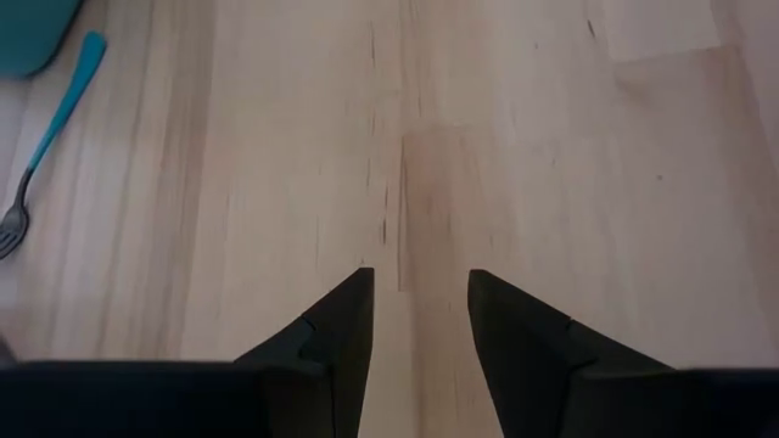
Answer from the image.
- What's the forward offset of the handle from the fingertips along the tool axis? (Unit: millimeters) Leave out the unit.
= 178
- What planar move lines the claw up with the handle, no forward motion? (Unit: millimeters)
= 204 left; 77 up
